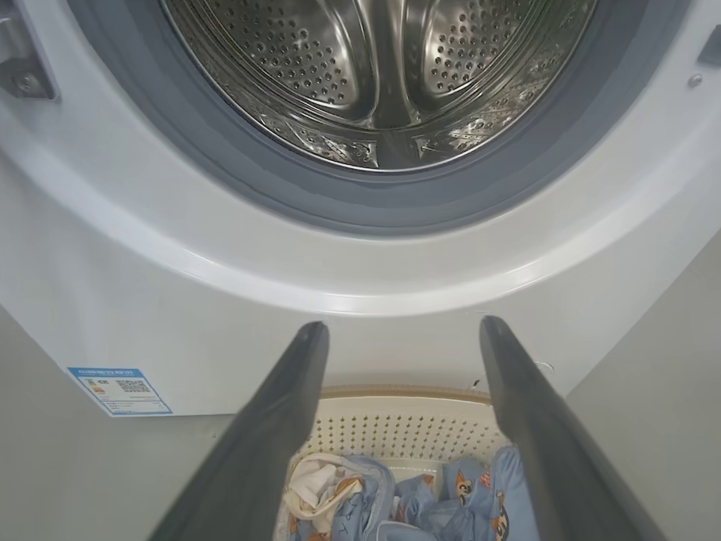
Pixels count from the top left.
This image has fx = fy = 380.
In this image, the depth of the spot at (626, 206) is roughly 29 centimeters.
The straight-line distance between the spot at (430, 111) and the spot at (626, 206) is 39 centimeters.
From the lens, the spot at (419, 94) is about 59 centimeters away.
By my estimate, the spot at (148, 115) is 25 centimeters from the camera.
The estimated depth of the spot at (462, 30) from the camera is 53 centimeters.
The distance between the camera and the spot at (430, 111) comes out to 61 centimeters.
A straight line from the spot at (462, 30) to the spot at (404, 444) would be 56 centimeters long.
